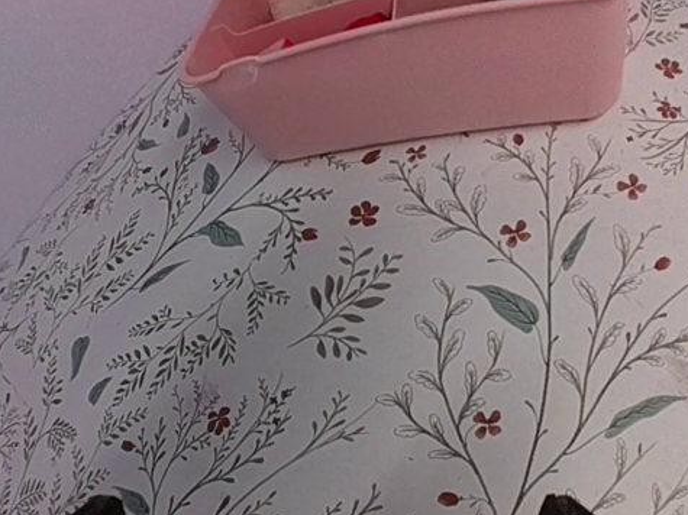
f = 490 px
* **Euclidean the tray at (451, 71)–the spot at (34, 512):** 0.351m
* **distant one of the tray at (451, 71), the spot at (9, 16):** the spot at (9, 16)
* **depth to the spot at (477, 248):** 0.221m
